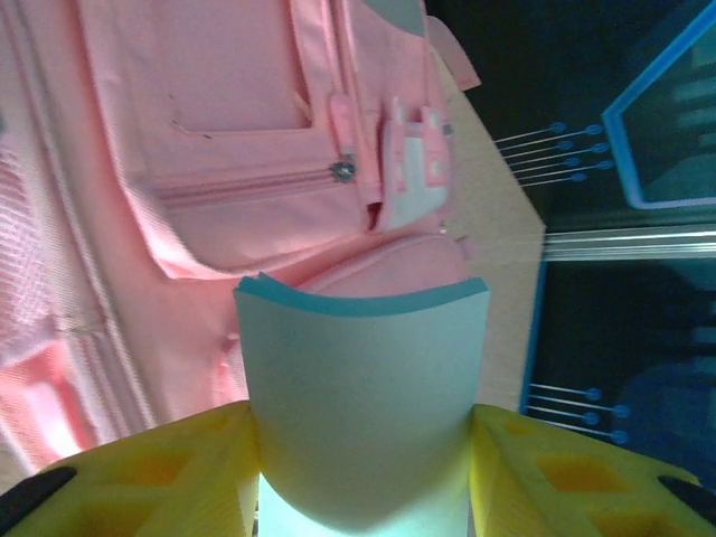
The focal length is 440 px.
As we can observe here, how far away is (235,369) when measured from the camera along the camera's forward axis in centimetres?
17.3

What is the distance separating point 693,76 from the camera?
1.479ft

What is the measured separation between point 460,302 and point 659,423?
27.62 inches

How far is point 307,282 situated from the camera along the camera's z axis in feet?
0.658

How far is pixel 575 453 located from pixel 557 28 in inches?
19.33

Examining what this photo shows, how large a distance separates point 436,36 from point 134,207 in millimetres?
437

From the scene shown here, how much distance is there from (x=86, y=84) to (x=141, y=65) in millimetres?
19

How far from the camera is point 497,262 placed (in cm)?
61.6

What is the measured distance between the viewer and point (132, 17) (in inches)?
5.73

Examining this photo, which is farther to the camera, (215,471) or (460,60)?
(460,60)

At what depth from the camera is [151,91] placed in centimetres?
15.1

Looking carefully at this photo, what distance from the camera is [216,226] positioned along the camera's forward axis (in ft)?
0.523

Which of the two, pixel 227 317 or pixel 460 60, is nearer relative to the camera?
pixel 227 317

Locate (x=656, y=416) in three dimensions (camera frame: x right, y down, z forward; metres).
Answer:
(0.424, 0.212, 0.612)

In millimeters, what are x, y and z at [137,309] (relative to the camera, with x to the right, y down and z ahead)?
(-79, 15, 155)

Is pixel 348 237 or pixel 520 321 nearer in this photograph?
pixel 348 237

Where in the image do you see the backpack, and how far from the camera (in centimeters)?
[214, 134], 16.9 centimeters

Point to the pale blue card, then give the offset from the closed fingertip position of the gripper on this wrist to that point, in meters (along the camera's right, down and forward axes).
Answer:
(364,370), offset (0.000, -0.017, -0.019)

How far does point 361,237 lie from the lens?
240 millimetres
